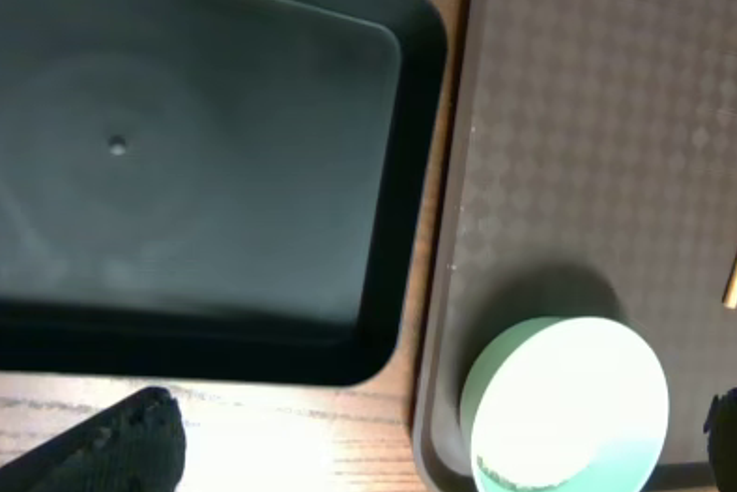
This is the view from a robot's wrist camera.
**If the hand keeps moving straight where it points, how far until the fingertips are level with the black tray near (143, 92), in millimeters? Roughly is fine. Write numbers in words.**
one hundred ninety-seven millimetres

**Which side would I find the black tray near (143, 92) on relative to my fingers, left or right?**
left

